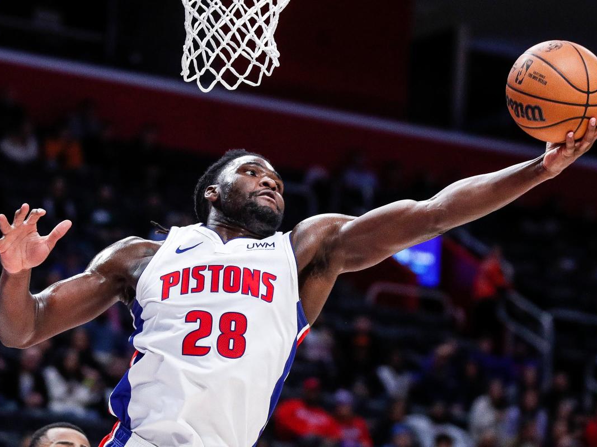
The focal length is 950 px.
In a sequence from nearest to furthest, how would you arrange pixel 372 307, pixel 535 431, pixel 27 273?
pixel 27 273
pixel 535 431
pixel 372 307

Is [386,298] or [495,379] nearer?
[495,379]

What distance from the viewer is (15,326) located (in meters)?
3.80

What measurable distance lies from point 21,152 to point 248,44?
11.4 ft

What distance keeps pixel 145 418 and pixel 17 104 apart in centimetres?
1160

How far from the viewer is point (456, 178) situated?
1806 centimetres

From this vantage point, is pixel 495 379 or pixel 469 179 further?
pixel 495 379

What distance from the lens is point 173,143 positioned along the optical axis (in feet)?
54.3

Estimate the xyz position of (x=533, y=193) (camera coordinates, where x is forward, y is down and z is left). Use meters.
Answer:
(19.58, -0.62, -4.84)

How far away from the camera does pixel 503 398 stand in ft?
38.1

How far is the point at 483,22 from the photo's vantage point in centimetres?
1943

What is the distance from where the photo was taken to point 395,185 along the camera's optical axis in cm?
1718

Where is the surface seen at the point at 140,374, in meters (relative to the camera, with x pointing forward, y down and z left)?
(3.81, 0.60, 0.63)

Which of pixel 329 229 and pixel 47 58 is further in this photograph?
pixel 47 58

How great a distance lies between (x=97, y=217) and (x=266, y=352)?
861cm

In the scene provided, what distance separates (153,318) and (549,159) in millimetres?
1708

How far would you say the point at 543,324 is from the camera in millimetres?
13957

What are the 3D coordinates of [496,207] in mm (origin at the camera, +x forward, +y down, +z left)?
(3776, -66, -787)

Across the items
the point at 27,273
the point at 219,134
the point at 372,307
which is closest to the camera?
the point at 27,273

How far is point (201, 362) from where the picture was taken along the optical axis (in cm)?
369

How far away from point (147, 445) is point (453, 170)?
15277 millimetres

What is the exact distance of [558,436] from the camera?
451 inches

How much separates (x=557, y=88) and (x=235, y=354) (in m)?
1.69
